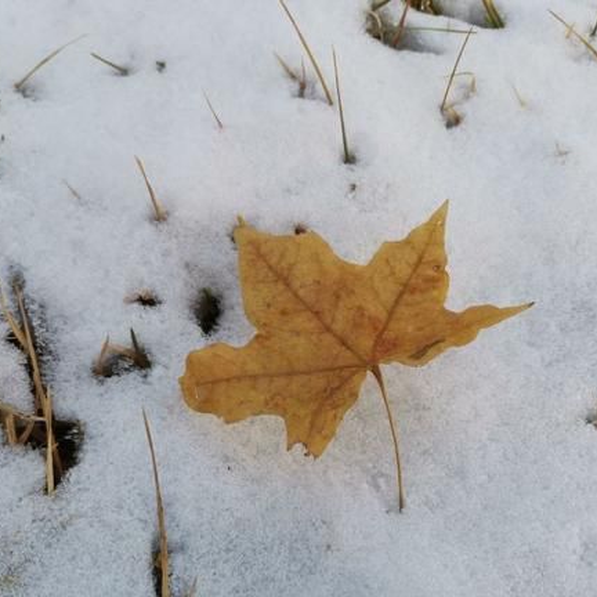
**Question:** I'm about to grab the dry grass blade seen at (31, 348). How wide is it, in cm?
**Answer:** 0.3 cm

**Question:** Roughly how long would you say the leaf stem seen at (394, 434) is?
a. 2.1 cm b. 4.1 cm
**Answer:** b

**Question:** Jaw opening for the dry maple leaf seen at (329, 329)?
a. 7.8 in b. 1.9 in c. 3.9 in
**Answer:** c

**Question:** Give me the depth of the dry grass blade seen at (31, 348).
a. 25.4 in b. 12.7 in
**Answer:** b

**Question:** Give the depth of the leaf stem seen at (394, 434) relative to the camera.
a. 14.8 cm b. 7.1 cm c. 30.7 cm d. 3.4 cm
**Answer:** c

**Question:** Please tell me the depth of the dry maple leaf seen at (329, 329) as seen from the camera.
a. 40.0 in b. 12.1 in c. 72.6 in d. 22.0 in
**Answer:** b

